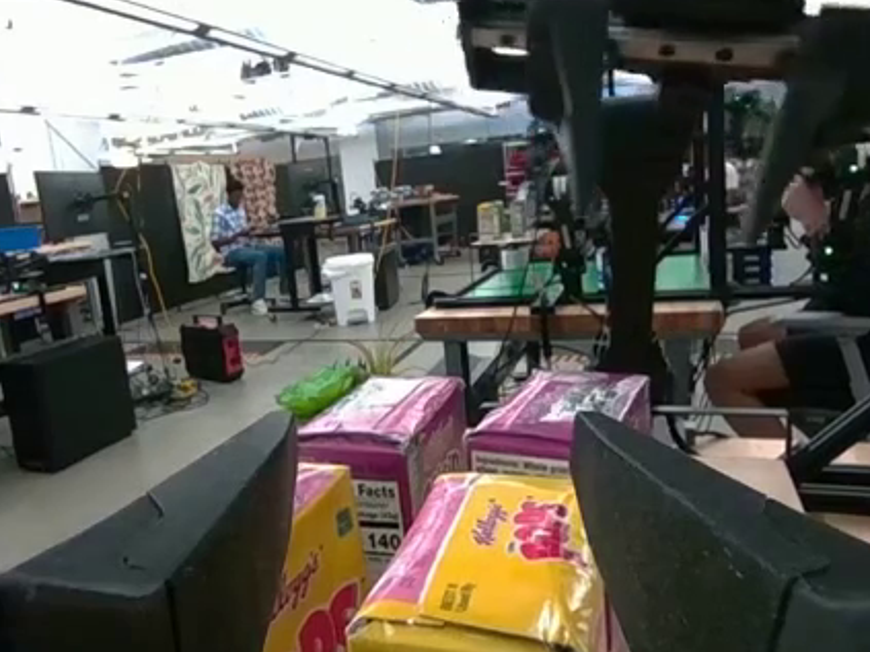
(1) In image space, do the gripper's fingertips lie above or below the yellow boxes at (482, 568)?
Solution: above
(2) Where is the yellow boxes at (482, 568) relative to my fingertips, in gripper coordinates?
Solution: right 0.010 m, down 0.034 m, forward 0.011 m
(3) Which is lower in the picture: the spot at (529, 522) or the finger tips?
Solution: the spot at (529, 522)
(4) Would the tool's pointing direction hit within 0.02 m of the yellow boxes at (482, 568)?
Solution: no
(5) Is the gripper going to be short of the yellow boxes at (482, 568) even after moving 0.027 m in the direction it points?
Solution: no
